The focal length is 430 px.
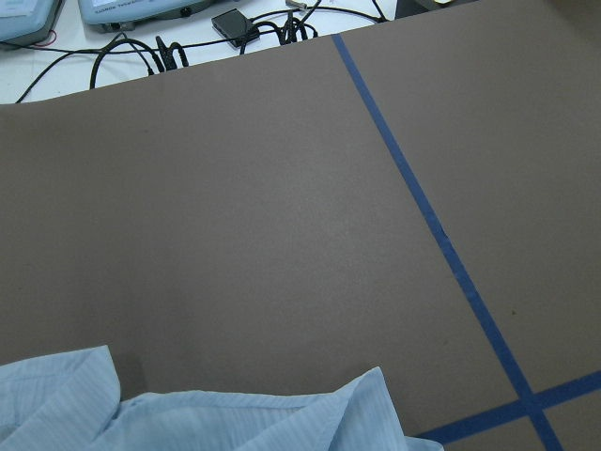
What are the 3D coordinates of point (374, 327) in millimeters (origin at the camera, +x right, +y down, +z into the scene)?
(51, 73, 305)

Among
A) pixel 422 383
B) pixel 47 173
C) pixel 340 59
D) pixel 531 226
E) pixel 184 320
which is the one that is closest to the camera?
pixel 422 383

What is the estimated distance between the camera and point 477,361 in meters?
0.290

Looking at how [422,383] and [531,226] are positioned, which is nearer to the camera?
[422,383]

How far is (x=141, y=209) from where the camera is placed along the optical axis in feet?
1.208

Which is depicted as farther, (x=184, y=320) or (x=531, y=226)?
(x=531, y=226)

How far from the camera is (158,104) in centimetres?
43.5

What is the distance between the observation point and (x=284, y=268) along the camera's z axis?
1.091 feet

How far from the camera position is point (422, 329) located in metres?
0.303

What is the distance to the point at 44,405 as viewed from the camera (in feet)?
0.932

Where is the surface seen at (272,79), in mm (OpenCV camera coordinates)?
(-30, -149, 448)

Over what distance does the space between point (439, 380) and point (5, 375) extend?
29.4cm

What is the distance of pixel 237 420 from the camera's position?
0.901 feet

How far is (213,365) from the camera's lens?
0.971 ft

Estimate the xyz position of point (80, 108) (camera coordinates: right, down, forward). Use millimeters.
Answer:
(-223, -117, 438)

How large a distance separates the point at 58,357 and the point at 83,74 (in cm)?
47.4

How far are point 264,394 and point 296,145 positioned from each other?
0.713ft

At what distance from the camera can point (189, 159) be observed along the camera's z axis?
396 millimetres

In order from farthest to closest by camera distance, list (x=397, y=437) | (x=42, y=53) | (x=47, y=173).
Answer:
(x=42, y=53), (x=47, y=173), (x=397, y=437)

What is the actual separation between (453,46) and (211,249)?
33.4 cm

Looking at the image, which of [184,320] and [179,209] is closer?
[184,320]

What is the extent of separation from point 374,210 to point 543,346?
6.04 inches

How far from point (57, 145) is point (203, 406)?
0.288 m
